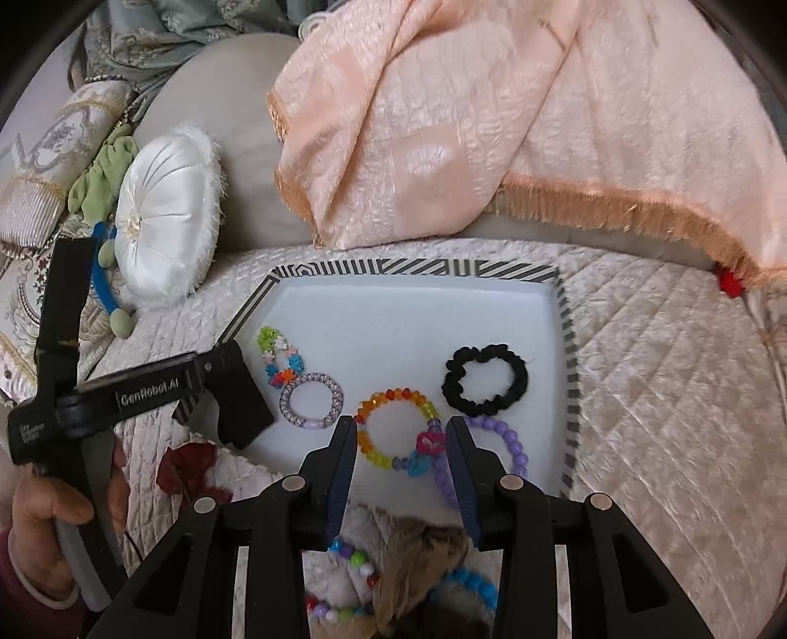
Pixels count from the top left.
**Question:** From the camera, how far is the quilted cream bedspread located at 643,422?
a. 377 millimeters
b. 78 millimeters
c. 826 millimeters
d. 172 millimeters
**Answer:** d

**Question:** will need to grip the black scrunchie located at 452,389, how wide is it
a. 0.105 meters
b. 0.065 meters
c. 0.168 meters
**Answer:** b

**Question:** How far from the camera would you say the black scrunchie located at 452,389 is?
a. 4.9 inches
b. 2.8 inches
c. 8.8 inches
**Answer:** c

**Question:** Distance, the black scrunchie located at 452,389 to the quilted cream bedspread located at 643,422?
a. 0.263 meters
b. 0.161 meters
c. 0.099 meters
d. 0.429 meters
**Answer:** b

